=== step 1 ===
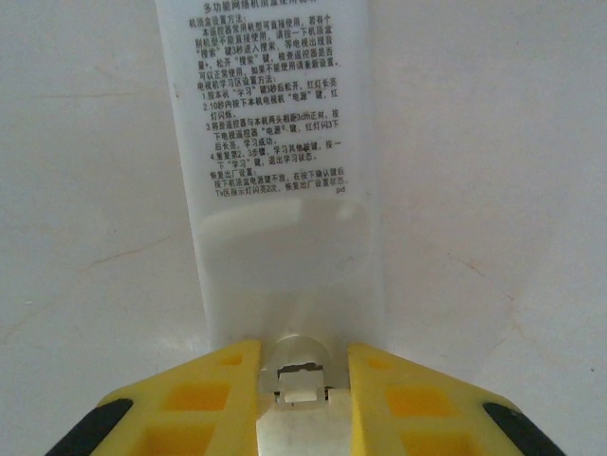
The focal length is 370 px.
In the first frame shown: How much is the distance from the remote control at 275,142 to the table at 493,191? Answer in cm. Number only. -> 6.7
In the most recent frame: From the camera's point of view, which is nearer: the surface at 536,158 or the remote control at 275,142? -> remote control at 275,142
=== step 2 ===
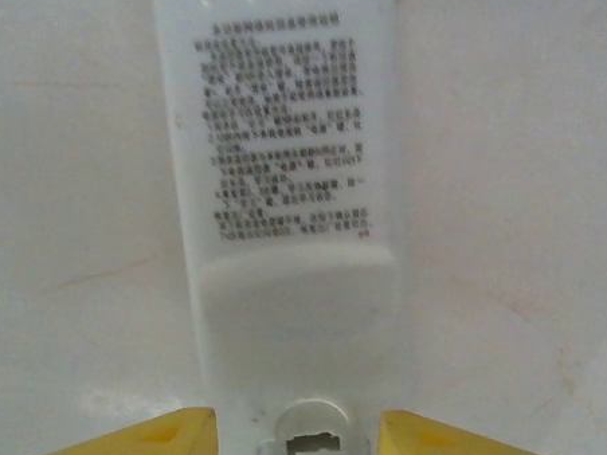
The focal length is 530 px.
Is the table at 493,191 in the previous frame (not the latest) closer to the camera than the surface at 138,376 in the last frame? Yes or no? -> Yes.
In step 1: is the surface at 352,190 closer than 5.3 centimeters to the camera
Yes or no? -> No.
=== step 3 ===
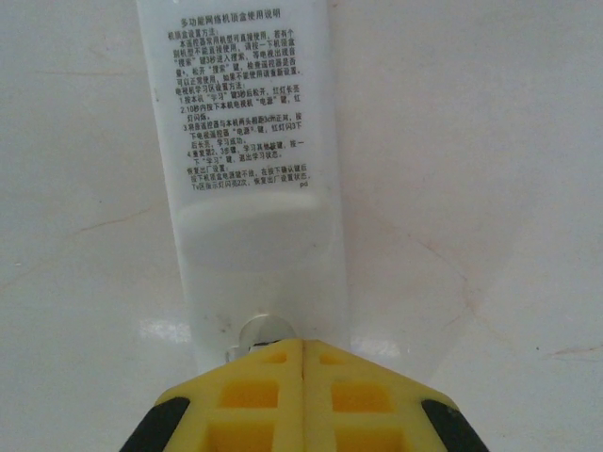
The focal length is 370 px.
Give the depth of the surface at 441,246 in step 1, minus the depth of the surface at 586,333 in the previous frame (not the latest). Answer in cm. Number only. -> -2.4
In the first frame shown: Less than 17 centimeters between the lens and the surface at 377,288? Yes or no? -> Yes.
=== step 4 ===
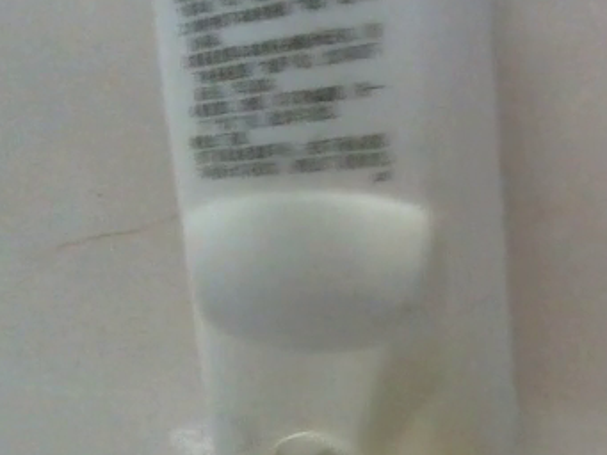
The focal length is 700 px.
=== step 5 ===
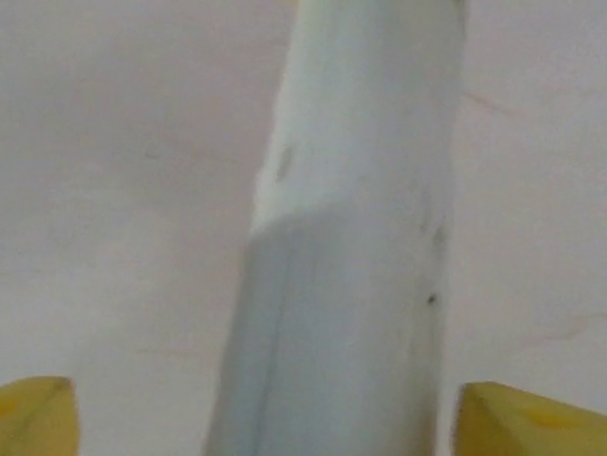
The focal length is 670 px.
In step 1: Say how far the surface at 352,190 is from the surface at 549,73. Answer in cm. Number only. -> 6.7
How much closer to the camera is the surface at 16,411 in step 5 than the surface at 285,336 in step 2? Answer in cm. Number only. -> 3.3
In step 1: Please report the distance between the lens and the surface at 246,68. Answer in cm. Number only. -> 7.7
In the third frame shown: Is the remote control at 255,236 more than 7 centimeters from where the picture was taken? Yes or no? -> Yes.
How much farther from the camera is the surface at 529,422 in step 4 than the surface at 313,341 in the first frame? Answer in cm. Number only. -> 2.2
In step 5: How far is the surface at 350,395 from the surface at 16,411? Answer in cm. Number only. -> 4.0
